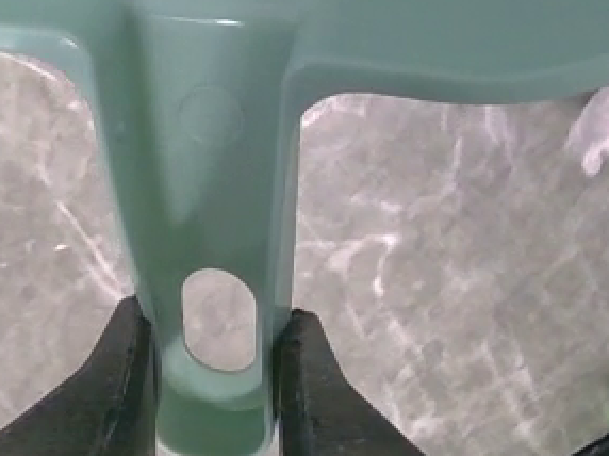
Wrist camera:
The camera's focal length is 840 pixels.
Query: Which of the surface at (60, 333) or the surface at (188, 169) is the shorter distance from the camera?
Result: The surface at (188, 169) is closest.
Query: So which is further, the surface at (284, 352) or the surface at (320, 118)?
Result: The surface at (320, 118) sits farther back.
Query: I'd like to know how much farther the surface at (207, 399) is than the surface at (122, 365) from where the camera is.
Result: It's 2.4 centimetres deeper.
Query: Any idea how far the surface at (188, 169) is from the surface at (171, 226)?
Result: It's about 1.0 centimetres.
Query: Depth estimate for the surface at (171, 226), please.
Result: That's 12.0 centimetres.
